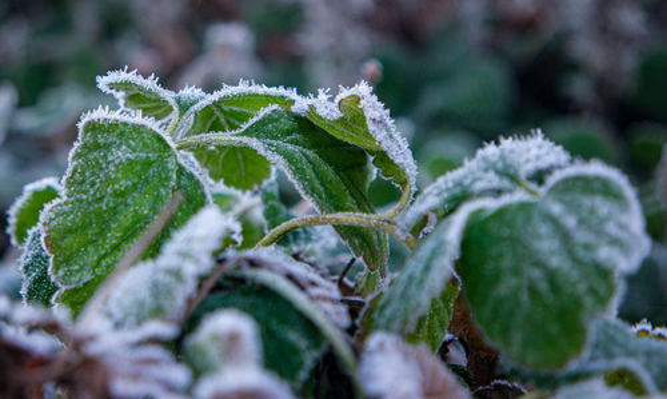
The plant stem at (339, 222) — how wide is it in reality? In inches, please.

I'd put it at 0.1 in.

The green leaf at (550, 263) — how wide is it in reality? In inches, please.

I'd put it at 1.6 in.

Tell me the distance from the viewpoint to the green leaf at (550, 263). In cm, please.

Maybe 17.0 cm.

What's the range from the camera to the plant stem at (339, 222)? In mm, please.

Maybe 203 mm.

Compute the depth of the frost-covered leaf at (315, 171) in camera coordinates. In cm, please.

Maybe 21.4 cm.

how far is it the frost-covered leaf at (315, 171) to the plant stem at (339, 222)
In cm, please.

My estimate is 1.7 cm.

